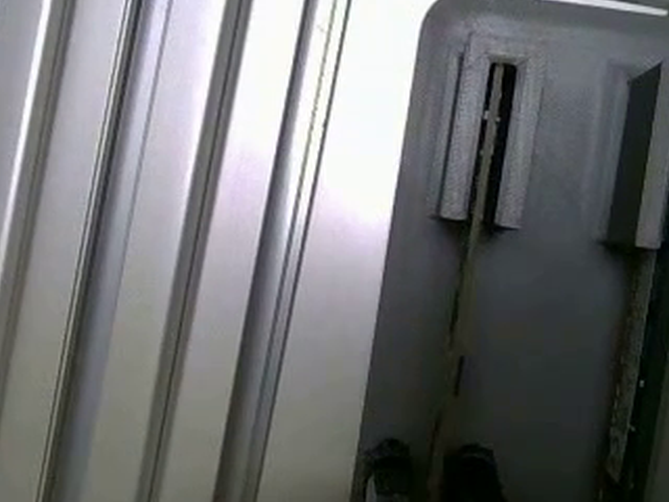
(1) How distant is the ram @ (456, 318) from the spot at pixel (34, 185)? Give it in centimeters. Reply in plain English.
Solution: Taking depth into account, the spot at pixel (34, 185) and the ram @ (456, 318) are 10.0 centimeters apart.
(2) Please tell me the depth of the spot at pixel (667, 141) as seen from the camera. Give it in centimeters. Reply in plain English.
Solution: From the lens, the spot at pixel (667, 141) is about 15.2 centimeters away.
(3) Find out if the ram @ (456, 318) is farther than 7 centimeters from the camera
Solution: Yes.
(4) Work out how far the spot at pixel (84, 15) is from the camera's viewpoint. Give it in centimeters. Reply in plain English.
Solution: The spot at pixel (84, 15) lies at roughly 18.7 centimeters from the camera.
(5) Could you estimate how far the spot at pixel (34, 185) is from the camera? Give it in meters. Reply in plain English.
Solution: The distance from the camera to the spot at pixel (34, 185) is 0.189 meters.
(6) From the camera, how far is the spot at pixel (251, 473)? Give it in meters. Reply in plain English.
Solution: In camera coordinates, the spot at pixel (251, 473) has a depth of 0.188 meters.
